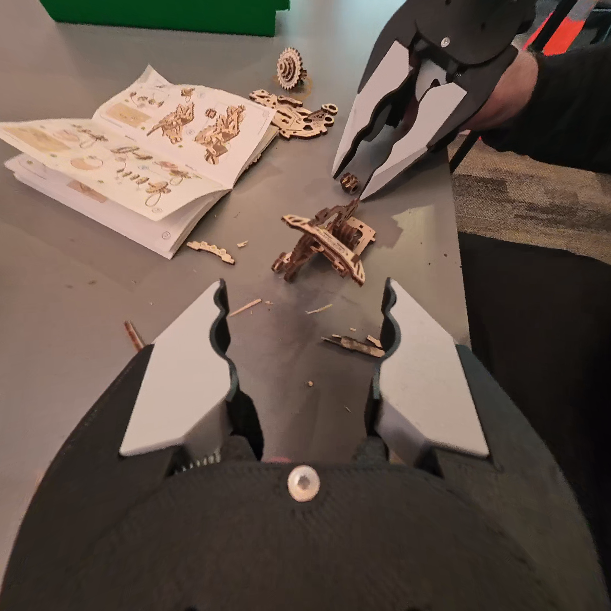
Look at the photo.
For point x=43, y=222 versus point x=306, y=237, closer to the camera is point x=306, y=237.
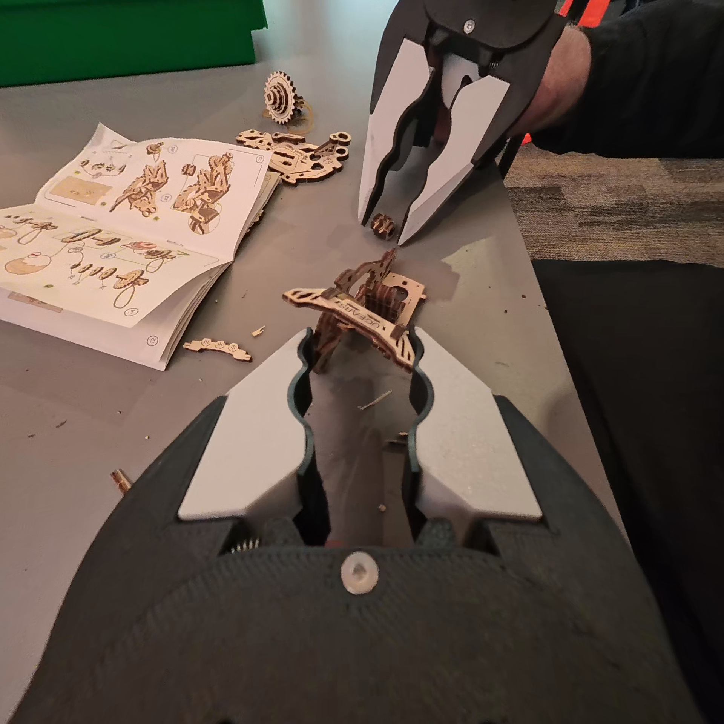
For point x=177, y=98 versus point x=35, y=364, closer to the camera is point x=35, y=364.
